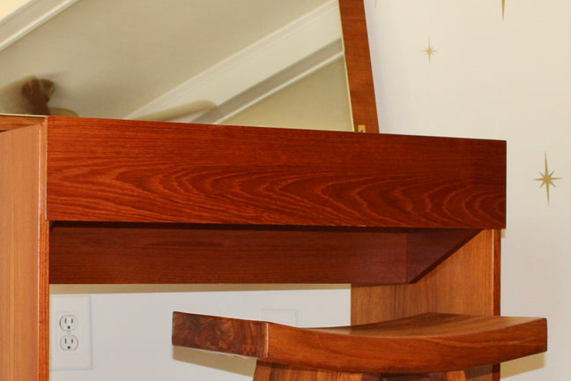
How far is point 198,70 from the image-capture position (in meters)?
1.48

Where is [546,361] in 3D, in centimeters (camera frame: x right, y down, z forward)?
(45, 30, 168)

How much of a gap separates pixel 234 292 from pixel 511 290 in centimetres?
48

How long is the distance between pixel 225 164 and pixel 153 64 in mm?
356

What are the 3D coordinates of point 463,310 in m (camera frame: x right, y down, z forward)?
(0.27, 0.18, 1.46)

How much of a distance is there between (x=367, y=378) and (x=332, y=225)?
0.20 meters

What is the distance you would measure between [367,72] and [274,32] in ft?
0.56

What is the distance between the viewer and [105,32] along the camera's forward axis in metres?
1.47

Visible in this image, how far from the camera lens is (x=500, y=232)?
1.42 meters

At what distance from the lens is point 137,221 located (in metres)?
1.13

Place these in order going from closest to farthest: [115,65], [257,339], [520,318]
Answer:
[257,339] → [520,318] → [115,65]

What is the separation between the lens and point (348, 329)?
1.24 metres

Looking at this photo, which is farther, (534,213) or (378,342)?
(534,213)

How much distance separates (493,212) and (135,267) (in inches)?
21.4

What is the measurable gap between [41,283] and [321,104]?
2.07 feet

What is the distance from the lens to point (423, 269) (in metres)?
1.53

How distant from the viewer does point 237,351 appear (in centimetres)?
103

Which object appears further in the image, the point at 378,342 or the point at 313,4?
the point at 313,4

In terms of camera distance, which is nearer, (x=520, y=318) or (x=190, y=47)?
(x=520, y=318)

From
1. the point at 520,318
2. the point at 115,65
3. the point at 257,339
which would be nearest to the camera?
the point at 257,339

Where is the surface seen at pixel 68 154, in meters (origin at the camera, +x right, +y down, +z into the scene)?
(-0.26, -0.04, 1.10)

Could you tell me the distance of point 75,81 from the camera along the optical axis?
1.43 meters

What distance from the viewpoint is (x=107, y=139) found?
3.69 feet
